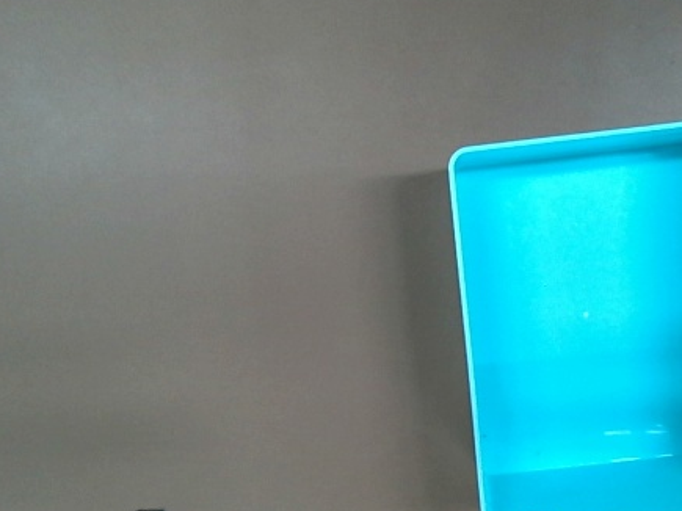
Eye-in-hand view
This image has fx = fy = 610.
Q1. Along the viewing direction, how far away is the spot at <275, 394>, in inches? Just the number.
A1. 23

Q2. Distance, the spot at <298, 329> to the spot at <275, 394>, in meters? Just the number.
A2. 0.07

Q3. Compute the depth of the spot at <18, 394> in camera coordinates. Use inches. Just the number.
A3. 24

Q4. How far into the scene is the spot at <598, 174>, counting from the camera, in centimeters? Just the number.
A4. 53

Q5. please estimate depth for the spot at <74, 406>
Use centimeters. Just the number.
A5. 60

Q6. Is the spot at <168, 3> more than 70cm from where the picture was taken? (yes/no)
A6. No

